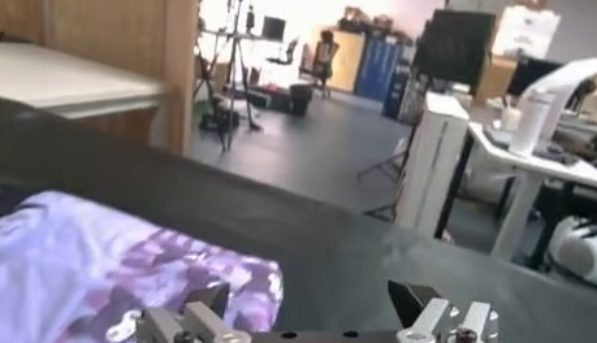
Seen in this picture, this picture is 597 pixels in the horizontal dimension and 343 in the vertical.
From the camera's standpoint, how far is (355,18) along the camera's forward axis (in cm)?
583.4

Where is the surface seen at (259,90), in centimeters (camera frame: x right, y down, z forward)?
(-46.0, -94.4, 505.7)

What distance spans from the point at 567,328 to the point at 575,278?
88.86 inches

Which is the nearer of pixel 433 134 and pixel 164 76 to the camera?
pixel 433 134

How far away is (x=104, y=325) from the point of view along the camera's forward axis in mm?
279

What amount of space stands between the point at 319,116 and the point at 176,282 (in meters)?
5.163

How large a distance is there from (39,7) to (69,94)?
98.3cm

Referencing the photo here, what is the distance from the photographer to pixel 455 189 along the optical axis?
223.8cm

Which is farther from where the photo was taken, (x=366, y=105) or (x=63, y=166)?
(x=366, y=105)

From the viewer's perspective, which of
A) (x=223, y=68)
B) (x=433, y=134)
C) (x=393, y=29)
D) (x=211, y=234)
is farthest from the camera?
(x=393, y=29)

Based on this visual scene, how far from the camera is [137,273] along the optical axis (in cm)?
32.6

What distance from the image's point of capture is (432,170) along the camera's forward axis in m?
1.264

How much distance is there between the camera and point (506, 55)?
17.452 ft

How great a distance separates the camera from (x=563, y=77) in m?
1.989

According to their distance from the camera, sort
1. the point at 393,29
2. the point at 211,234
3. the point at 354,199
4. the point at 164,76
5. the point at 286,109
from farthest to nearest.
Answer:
the point at 393,29, the point at 286,109, the point at 354,199, the point at 164,76, the point at 211,234

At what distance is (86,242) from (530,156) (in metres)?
1.281

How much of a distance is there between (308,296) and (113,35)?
1.522 meters

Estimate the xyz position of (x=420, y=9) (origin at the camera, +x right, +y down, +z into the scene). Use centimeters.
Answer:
(158.6, -209.7, 568.6)

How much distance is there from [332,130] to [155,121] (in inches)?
138.02

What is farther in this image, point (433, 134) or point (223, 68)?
point (223, 68)

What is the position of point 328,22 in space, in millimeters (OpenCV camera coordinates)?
(411, -2059, 6052)

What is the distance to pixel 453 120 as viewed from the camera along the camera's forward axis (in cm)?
121.3

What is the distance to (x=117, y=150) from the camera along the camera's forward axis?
0.684m
